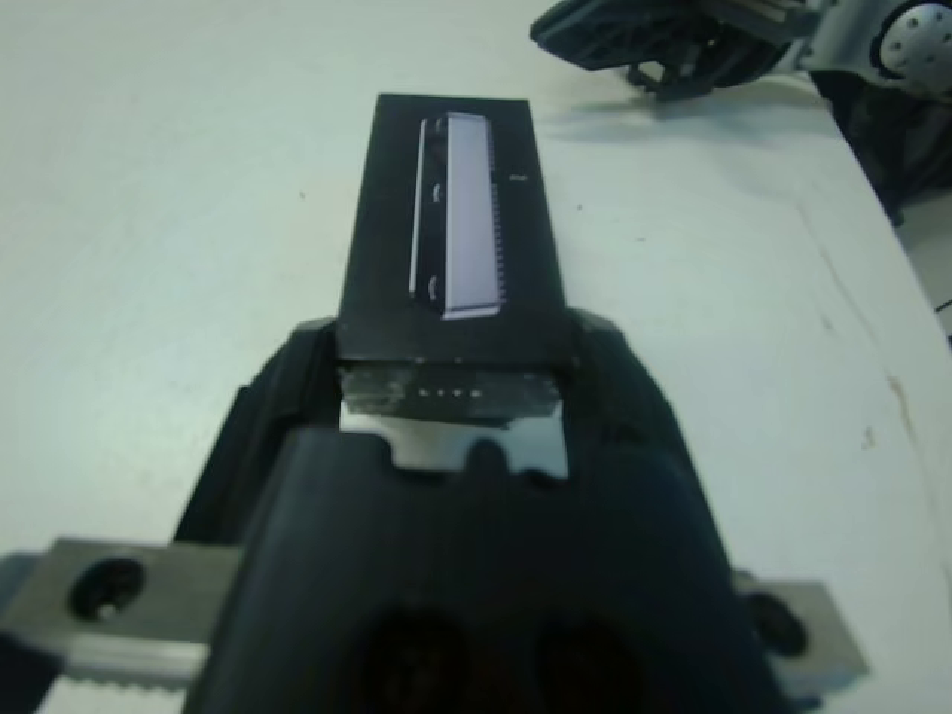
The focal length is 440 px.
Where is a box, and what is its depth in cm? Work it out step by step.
Location: (454, 319)
Opposite edges: (350, 255), (557, 264)
Size in pixels = sqrt((557 - 350)^2 + (264 - 255)^2) = 207 px
Real size ≈ 5.3 cm
Distance from the camera = focal length * real size / size in pixels = 440 * 5.3 / 207 = 11.3 cm
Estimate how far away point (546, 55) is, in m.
0.276
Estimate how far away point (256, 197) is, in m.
0.202
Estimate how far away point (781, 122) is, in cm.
25.5
